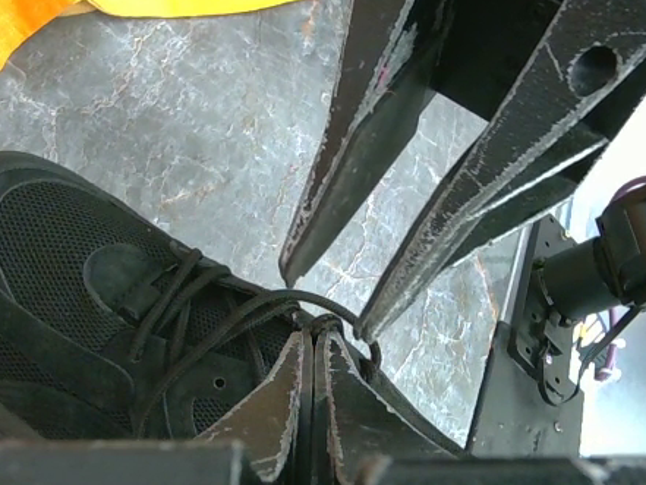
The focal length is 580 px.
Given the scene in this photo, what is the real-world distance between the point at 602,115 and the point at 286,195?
263 millimetres

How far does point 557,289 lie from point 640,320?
222 mm

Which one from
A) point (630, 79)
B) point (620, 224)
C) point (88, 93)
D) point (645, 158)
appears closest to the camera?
point (630, 79)

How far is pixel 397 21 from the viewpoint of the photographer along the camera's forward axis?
12.5 cm

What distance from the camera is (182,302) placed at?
8.13 inches

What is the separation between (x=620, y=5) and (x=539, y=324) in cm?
43.2

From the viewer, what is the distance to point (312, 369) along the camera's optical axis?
116 millimetres

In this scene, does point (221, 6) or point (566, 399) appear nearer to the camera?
point (221, 6)

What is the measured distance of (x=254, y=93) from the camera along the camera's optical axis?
1.333 feet

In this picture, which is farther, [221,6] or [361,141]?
[221,6]

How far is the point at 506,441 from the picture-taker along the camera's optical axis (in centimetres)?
41.4

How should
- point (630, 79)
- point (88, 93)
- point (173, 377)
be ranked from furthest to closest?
point (88, 93) → point (173, 377) → point (630, 79)

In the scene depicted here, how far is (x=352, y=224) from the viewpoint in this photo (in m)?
0.411

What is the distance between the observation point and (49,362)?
19.6 cm

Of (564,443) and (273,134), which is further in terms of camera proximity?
(564,443)

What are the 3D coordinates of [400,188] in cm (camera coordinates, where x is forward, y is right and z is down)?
(46.7, 6.2, -4.3)

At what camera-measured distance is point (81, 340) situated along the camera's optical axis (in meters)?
0.198

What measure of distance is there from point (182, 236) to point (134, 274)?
0.357ft

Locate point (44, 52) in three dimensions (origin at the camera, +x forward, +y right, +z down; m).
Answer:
(0.315, -0.151, -0.103)

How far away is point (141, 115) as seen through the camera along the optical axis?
33.8 centimetres

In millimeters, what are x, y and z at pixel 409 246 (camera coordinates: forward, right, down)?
(134, 20, 1)

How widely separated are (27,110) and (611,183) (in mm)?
718

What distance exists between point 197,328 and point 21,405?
6.8 cm
